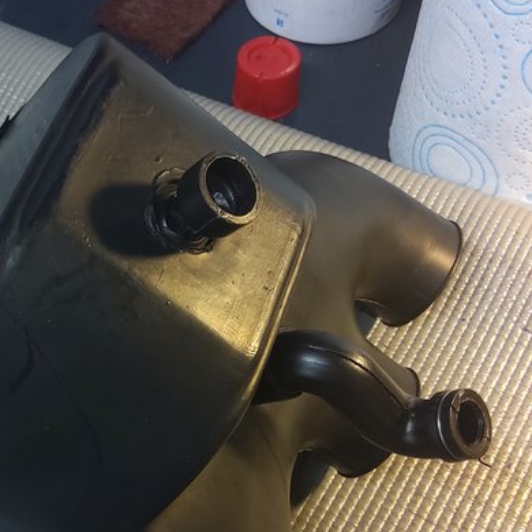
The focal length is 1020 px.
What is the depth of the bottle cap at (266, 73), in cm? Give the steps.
Edge pixels: (267, 35), (268, 119)
Actual size ≈ 4.6 cm
Size in pixels = √((268 - 267)² + (119 - 35)²) = 84 px
Depth = focal length · actual size / size in pixels = 1020 · 4.6 / 84 = 55.9 cm
